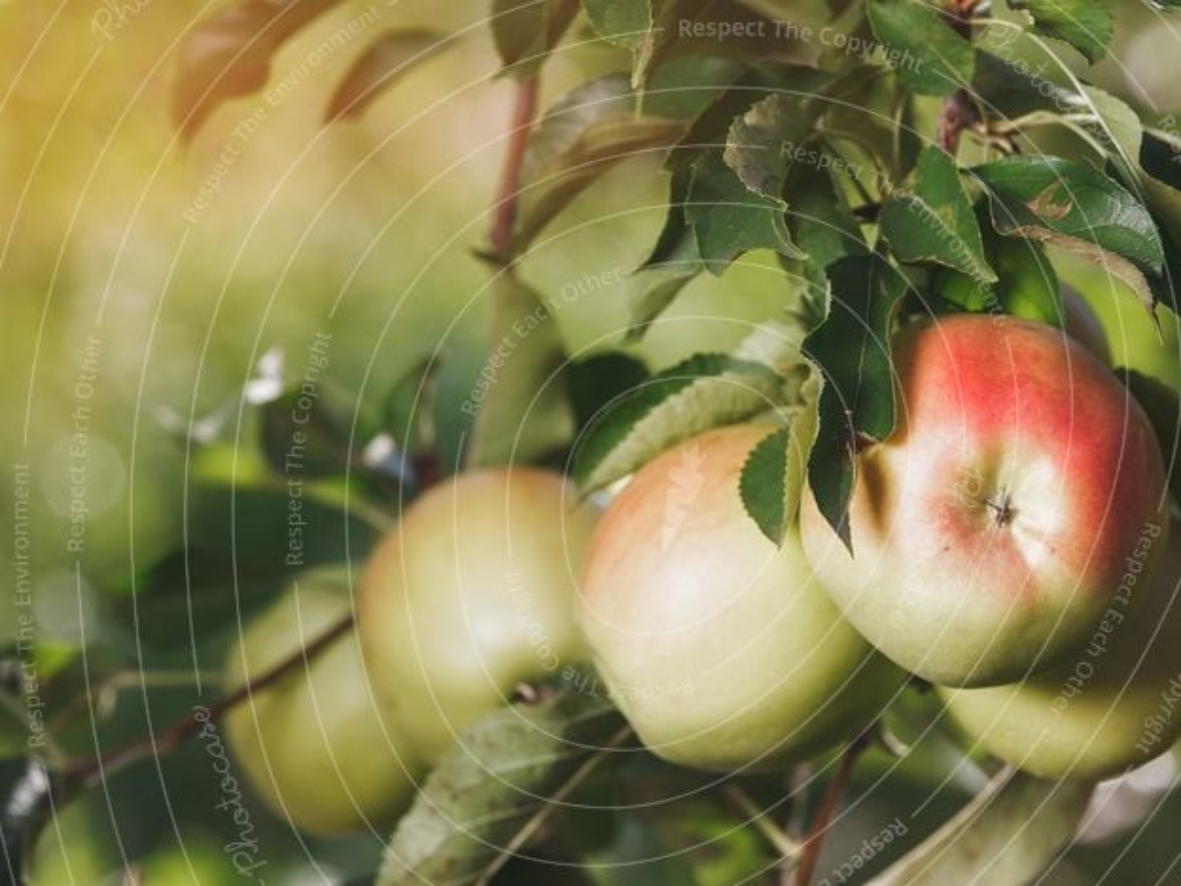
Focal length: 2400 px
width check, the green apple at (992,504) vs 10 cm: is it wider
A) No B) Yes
A
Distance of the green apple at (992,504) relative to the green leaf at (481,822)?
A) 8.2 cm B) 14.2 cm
B
